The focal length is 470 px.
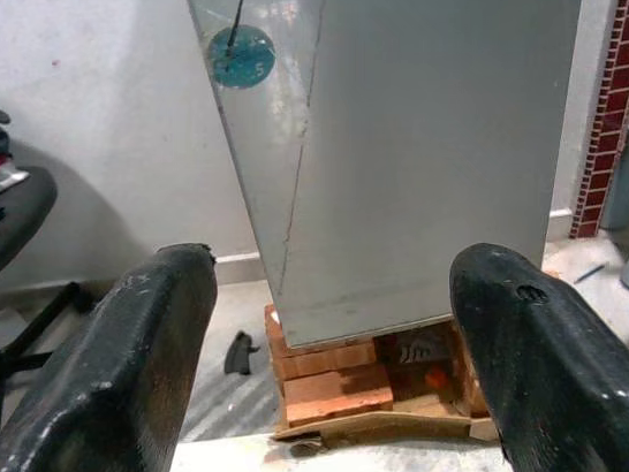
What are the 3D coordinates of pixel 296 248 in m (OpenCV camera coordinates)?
(-0.026, 0.018, 0.681)

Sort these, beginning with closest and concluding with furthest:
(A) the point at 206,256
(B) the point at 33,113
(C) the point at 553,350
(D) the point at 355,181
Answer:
(C) the point at 553,350 → (A) the point at 206,256 → (D) the point at 355,181 → (B) the point at 33,113

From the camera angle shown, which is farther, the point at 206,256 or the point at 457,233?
the point at 457,233

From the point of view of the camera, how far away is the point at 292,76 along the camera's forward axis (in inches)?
21.39

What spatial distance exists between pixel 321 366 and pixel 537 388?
0.882 m

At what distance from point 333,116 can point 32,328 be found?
3.344 feet

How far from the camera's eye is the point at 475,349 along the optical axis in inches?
3.60

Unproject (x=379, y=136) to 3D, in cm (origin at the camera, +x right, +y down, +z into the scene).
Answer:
(8.4, -12.8, 59.9)

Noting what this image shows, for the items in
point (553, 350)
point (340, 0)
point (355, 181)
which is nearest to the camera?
point (553, 350)

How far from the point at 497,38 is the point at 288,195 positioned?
1.047 ft

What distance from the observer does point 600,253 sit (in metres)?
1.173

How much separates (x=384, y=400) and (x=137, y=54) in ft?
2.837

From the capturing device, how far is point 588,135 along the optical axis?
42.58 inches

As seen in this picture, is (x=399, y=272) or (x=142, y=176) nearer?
(x=399, y=272)

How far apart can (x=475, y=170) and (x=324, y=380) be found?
0.508m

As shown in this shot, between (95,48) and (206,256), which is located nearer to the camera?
(206,256)

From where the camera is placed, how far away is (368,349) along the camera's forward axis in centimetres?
90.4

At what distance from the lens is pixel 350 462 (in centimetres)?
84.3

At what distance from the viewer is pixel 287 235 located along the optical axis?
66.8 cm

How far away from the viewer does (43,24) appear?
3.069ft

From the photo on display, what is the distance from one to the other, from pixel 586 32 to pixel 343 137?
70.4cm

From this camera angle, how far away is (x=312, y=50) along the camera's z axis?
52.9 centimetres

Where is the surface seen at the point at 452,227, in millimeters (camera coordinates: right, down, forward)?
(207, -13, 697)
